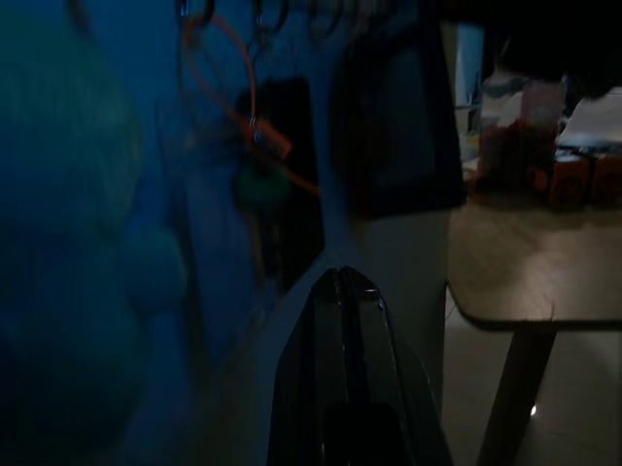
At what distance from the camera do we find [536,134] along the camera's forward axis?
759 millimetres

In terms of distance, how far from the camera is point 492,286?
0.458m

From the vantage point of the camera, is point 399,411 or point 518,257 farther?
point 518,257

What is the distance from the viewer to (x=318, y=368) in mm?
72

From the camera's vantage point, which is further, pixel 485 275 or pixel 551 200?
pixel 551 200

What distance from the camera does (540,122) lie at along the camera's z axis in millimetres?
753

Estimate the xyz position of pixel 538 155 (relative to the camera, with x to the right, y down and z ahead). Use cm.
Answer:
(44.3, -15.4, 74.8)

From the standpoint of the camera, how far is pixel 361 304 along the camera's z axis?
8.1cm

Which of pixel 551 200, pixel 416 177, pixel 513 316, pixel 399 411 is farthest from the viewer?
pixel 551 200

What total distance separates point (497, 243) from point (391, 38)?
431mm

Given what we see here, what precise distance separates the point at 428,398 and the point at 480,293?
419 mm

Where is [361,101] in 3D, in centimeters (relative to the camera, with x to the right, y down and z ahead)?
(3.2, -8.4, 24.4)

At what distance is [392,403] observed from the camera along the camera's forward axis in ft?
0.213

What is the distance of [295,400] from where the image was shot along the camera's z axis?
0.231 feet

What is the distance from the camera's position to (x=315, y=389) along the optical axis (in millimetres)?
70

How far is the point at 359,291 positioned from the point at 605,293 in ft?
1.544

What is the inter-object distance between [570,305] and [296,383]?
1.455ft

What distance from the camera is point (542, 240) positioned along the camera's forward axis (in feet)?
1.865

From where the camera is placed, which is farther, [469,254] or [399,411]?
[469,254]

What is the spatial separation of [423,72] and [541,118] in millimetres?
675

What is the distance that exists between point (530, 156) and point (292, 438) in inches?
33.61

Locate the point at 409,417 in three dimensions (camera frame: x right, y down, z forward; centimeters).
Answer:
(1.6, 3.0, 6.3)

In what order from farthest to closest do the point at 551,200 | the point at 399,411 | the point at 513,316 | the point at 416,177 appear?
the point at 551,200 → the point at 513,316 → the point at 416,177 → the point at 399,411
